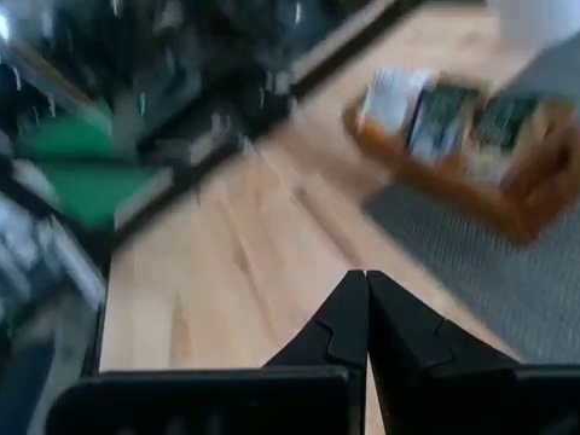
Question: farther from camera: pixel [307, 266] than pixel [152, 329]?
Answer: nope

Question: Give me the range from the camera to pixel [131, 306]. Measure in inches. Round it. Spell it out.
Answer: twenty-one inches

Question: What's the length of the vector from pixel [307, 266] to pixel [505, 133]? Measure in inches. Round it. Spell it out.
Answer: nine inches

